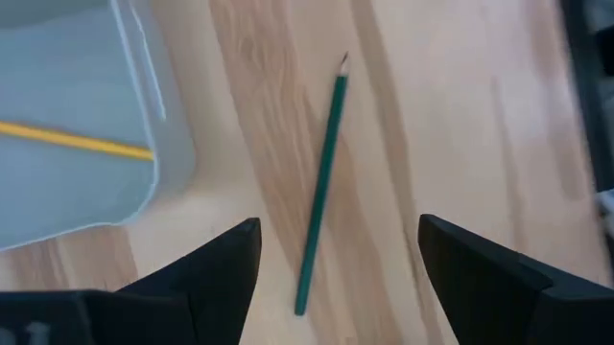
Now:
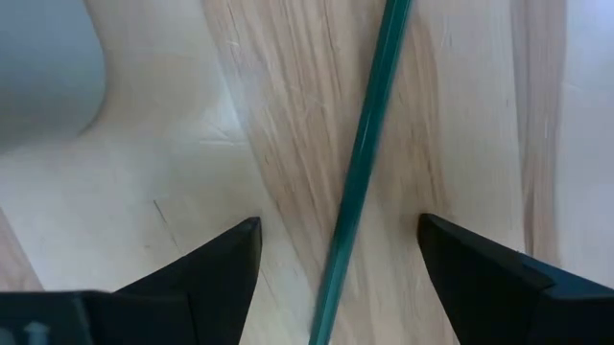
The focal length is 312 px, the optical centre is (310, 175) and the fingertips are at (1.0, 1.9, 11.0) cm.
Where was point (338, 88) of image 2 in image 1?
[305, 167]
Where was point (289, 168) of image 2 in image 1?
[281, 205]
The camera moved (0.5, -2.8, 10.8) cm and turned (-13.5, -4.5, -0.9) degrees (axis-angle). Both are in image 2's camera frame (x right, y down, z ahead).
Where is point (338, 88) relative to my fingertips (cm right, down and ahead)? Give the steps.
In image 1: (305, 167)
Lens distortion: small
Without the rotation = (305, 167) rotated by (13.5, 4.5, 0.9) degrees = (331, 92)
Shift in x = 331 - 338 = -7 px, too small to triangulate
Depth ≈ 9.5 cm
Right of the camera = (x - centre x) × depth / focal length = (338 - 310) × 9.5 / 312 = 0.9 cm
Down from the camera = (y - centre y) × depth / focal length = (88 - 175) × 9.5 / 312 = -2.6 cm
Offset = (right, down, depth) - fingertips = (0.9, -2.6, 9.5) - (1.0, 1.9, 11.0) = (-0.1, -4.5, -1.5) cm
Between the fingers? no
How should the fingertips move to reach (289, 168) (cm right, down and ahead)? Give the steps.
In image 1: (281, 205)
Lens distortion: small
Without the rotation = (281, 205) rotated by (13.5, 4.5, 0.9) degrees = (306, 131)
Shift in y = 131 - 168 = -37 px
Pixels from centre = 131 - 175 = -44 px
Depth = (focal length × move down - pixels from centre × move ahead) / shift = (312 × (-2.8) - (-44) × 10.8) / (-37) = (-873.6 - (-475.2)) / (-37) = -398.4 / (-37) = 10.8 cm
Right of the camera = (x - centre x) × depth / focal length = (289 - 310) × 10.8 / 312 = -0.7 cm
Down from the camera = (y - centre y) × depth / focal length = (168 - 175) × 10.8 / 312 = -0.2 cm
Offset = (right, down, depth) - fingertips = (-0.7, -0.2, 10.8) - (1.0, 1.9, 11.0) = (-1.7, -2.1, -0.2) cm
Between the fingers? no
